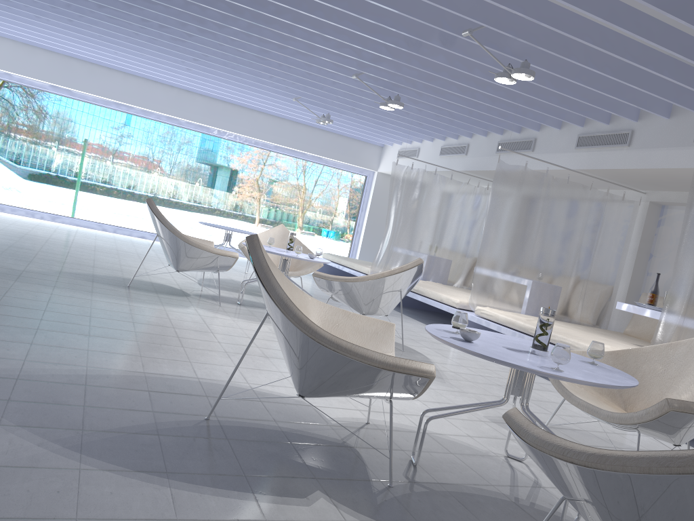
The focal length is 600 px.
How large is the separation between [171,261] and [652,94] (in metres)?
4.17

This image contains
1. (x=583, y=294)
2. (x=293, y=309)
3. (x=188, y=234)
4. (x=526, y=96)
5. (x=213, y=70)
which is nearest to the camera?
(x=293, y=309)

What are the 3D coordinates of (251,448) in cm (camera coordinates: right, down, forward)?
(-35, 68, 219)

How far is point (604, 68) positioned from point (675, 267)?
1657 mm

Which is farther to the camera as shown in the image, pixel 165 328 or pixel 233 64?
pixel 233 64

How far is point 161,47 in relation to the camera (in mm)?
7313

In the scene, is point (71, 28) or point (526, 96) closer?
point (526, 96)

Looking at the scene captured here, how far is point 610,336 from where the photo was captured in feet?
18.8

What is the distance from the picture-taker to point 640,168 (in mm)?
5615

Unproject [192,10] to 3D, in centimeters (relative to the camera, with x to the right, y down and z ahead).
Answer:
(-140, -225, 542)

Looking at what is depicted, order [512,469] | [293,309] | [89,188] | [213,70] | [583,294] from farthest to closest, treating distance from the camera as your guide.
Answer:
1. [89,188]
2. [213,70]
3. [583,294]
4. [512,469]
5. [293,309]

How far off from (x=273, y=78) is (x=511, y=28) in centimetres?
391

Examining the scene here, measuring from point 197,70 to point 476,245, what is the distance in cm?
455

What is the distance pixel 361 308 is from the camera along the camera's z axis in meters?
4.81

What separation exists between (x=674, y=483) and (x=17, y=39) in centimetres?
975

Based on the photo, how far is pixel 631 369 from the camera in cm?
320

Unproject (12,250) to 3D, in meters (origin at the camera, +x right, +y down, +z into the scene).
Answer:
(-3.07, -0.09, 5.52)

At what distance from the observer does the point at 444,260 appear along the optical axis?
333 inches

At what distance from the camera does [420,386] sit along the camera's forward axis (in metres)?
2.06

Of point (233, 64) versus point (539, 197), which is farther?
point (233, 64)

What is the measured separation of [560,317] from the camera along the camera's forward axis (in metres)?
6.54

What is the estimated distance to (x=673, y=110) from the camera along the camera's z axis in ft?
17.7

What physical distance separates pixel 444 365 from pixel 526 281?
84.5 inches
